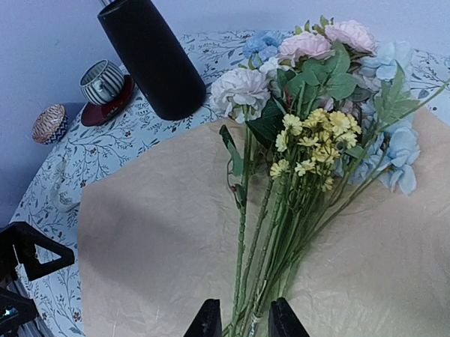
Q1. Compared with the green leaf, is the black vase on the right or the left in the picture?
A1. left

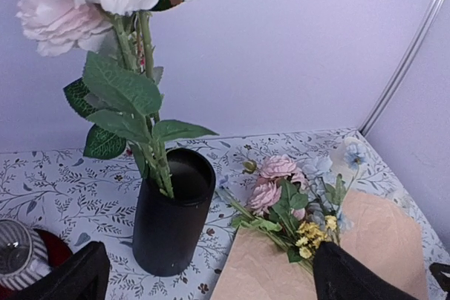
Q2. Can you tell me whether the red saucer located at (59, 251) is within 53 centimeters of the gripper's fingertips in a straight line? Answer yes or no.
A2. Yes

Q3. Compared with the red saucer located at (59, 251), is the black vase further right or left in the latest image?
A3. right

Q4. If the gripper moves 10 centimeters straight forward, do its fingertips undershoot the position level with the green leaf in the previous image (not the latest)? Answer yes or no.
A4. Yes

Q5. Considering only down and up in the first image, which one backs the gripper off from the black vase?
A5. down

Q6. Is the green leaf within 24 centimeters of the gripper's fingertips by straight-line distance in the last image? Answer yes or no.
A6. Yes

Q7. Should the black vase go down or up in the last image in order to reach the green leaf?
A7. up

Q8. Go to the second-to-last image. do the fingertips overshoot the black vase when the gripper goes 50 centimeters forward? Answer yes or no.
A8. Yes

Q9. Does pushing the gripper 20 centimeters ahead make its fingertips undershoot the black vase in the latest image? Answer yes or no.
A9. No

